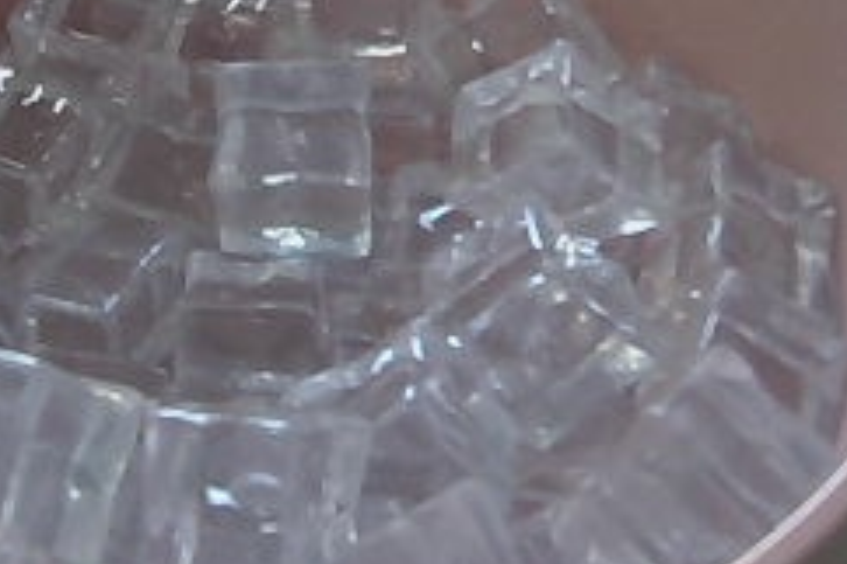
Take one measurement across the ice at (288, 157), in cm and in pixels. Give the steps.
Actual span ≈ 2.3 cm
Opposite edges: (215, 157), (369, 157)
Span in pixels = 369 - 215 = 154 px
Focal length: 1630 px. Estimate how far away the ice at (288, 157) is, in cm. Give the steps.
Depth = focal length × actual span / span in pixels = 1630 × 2.3 / 154 = 24.3 cm
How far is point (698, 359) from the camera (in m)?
0.20
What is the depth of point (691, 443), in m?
0.18
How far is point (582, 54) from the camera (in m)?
0.25
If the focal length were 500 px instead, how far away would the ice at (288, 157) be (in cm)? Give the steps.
Depth = focal length × actual span / span in pixels = 500 × 2.3 / 154 = 7.5 cm
